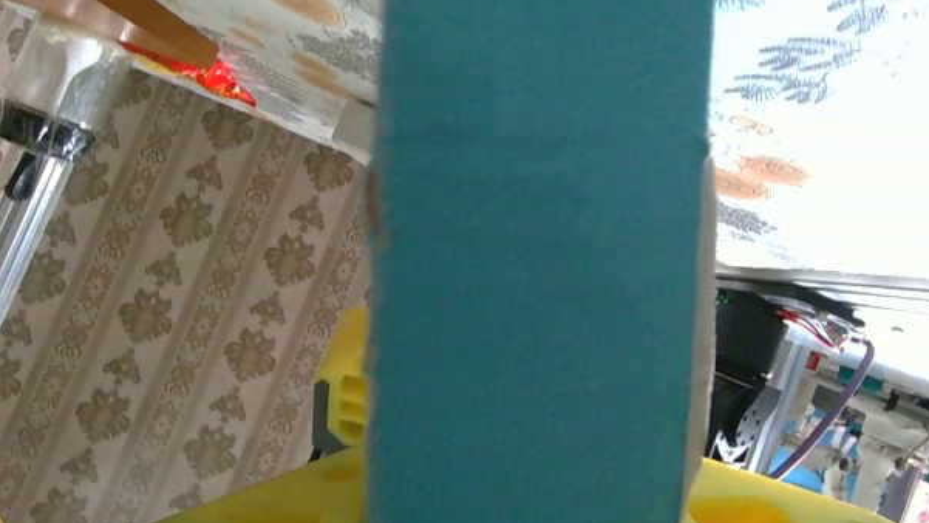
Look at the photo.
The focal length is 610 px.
What vertical correction in the tool frame aligns the tool tip with the box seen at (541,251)?
A. up 5 centimetres
B. down 5 centimetres
Answer: A.
